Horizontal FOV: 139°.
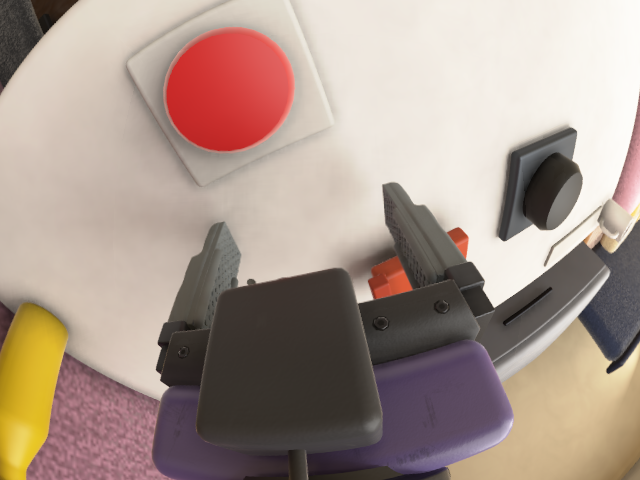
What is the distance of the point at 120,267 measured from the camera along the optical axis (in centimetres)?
17.0

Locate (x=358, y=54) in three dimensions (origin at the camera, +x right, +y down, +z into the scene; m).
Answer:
(0.022, -0.106, 0.124)

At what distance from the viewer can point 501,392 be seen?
4.3cm

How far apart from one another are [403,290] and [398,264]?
0.095 ft

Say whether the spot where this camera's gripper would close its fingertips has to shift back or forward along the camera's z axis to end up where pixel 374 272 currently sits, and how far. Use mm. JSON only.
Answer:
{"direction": "forward", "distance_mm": 49}

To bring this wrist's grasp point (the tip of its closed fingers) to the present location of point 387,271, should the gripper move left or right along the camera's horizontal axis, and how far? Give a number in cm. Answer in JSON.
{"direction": "right", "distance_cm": 6.1}

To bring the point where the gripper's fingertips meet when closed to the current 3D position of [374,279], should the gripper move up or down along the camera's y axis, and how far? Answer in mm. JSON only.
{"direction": "down", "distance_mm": 40}

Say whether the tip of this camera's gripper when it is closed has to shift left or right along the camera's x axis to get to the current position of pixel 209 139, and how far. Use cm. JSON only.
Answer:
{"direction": "left", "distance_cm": 4.0}

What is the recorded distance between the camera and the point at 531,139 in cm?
19.0

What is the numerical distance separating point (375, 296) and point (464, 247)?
0.299 ft

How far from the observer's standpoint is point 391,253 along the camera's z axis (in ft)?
0.777

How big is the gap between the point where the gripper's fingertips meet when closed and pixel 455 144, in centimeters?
13.2

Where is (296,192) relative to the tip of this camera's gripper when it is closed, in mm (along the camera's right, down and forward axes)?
(-8, -20, 16)

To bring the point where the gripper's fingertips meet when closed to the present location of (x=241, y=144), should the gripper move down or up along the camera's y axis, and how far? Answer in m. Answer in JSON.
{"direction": "up", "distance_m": 0.031}

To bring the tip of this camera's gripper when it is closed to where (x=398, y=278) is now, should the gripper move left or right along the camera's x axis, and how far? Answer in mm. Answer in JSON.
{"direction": "right", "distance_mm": 71}

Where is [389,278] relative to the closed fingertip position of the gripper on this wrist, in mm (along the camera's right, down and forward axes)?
(63, 42, 42)

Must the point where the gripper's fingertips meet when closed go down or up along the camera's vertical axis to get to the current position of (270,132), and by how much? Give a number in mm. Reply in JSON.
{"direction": "up", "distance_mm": 36}

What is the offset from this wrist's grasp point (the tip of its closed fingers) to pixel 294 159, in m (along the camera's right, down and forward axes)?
(-0.008, -0.039, 0.000)

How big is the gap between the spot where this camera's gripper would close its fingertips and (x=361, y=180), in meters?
0.053

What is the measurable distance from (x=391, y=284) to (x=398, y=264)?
0.017m
